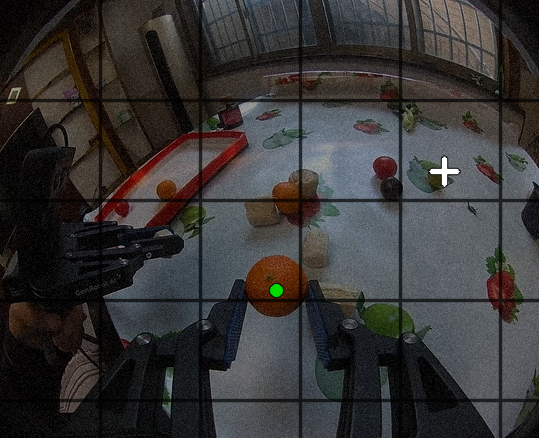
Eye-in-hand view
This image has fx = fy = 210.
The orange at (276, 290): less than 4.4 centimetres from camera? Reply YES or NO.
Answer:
NO.
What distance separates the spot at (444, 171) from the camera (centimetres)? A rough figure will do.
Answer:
23
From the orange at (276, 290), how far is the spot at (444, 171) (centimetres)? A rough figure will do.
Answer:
32
